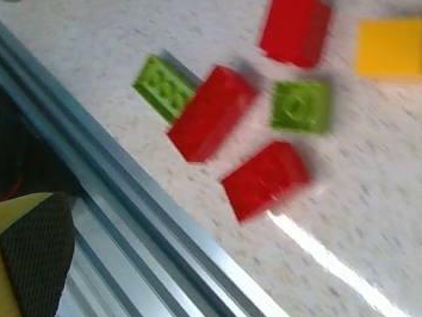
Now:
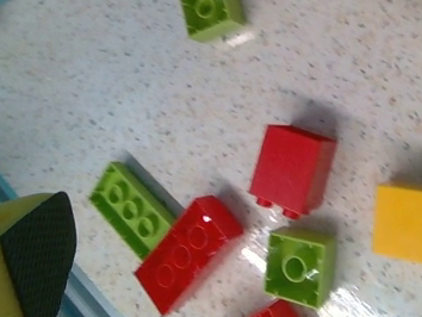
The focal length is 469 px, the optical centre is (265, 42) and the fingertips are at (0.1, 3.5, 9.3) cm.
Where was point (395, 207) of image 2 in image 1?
[372, 36]
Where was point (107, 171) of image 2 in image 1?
[148, 62]
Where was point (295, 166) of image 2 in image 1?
[293, 19]
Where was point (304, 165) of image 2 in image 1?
[300, 17]
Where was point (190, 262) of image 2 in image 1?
[210, 118]
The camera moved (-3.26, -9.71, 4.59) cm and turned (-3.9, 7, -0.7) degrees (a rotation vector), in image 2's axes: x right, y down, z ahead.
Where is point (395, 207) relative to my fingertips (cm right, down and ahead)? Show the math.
Match in image 1: (372, 36)
Lens distortion: small
Corrected for the turn = (372, 36) rotated by (3.9, -7, 0.7) degrees = (314, 5)
Parallax in y = 5 - 207 = -202 px
Pixels from centre = 5 - 42 = -37 px
Depth = (focal length * move down - pixels from centre * move ahead) / parallax = (469 * (-9.71) - (-37) * 4.59) / (-202) = (-4553.99 - (-169.83)) / (-202) = -4384.16 / (-202) = 21.7 cm
Right of the camera = (x - centre x) * depth / focal length = (395 - 265) * 21.7 / 469 = 6.0 cm
Down from the camera = (y - centre y) * depth / focal length = (207 - 42) * 21.7 / 469 = 7.6 cm
From the fingertips = (right, down, depth) - fingertips = (6.0, 7.6, 21.7) - (0.1, 3.5, 9.3) = (5.9, 4.1, 12.4) cm
Is that point where the fingertips would close? no
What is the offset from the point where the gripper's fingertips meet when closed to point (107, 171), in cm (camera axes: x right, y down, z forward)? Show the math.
Match in image 1: (148, 62)
Lens distortion: small
Corrected for the turn = (148, 62) rotated by (3.9, -7, 0.7) degrees = (85, 28)
Parallax in y = 28 - 171 = -143 px
Pixels from centre = 28 - 42 = -14 px
Depth = (focal length * move down - pixels from centre * move ahead) / parallax = (469 * (-9.71) - (-14) * 4.59) / (-143) = (-4553.99 - (-64.26)) / (-143) = -4489.73 / (-143) = 31.4 cm
Right of the camera = (x - centre x) * depth / focal length = (107 - 265) * 31.4 / 469 = -10.6 cm
Down from the camera = (y - centre y) * depth / focal length = (171 - 42) * 31.4 / 469 = 8.6 cm
From the fingertips = (right, down, depth) - fingertips = (-10.6, 8.6, 31.4) - (0.1, 3.5, 9.3) = (-10.7, 5.1, 22.1) cm
Is that point where the fingertips would close? no
